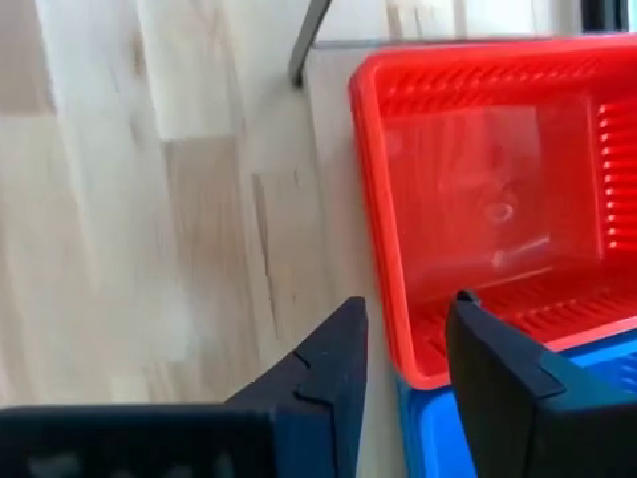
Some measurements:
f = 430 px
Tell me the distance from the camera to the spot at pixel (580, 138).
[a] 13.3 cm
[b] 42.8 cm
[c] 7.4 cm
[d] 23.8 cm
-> [d]
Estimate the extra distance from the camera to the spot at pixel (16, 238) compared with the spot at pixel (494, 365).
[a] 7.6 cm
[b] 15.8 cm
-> [b]
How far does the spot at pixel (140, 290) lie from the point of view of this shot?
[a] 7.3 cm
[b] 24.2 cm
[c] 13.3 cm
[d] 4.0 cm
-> [b]
